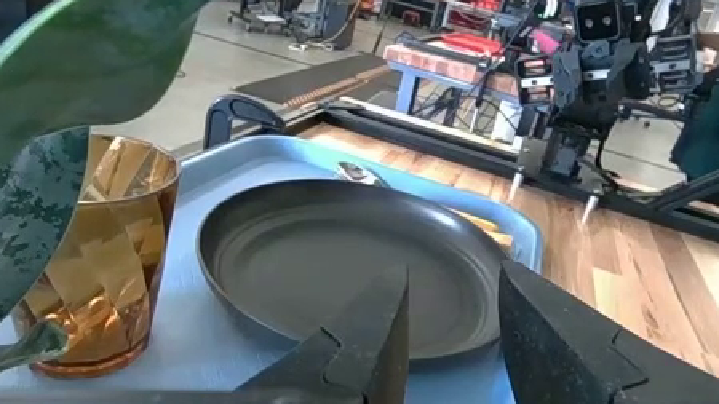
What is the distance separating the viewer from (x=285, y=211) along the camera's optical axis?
0.474 m

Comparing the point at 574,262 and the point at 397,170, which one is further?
the point at 397,170

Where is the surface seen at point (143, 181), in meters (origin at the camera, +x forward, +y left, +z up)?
(0.299, 0.119, 0.012)

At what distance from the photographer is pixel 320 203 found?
49.5 centimetres

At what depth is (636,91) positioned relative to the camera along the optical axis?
1.732ft

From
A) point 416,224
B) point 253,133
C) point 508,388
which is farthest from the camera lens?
point 253,133

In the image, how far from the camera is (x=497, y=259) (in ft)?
1.415

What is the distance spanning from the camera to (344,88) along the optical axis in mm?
4492

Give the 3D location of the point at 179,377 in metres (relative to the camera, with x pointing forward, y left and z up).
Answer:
(0.305, 0.101, -0.100)

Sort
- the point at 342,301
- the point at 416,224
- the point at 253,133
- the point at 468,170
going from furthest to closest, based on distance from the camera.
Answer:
1. the point at 468,170
2. the point at 253,133
3. the point at 416,224
4. the point at 342,301

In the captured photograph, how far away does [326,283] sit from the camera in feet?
1.327

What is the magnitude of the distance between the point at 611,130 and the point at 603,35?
19.9cm

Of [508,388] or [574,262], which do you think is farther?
[574,262]

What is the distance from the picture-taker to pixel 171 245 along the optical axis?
16.80 inches

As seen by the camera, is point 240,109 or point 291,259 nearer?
point 291,259

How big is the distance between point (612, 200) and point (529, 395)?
697mm

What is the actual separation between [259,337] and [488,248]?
8.46 inches

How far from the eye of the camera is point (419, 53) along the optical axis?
176.4 centimetres

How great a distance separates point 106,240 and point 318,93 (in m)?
4.101

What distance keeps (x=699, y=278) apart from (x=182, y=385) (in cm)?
54.5

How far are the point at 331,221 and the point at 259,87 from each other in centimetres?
377.3

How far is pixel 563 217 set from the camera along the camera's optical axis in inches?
25.26

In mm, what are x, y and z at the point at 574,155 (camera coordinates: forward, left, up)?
(701, -303, 65)
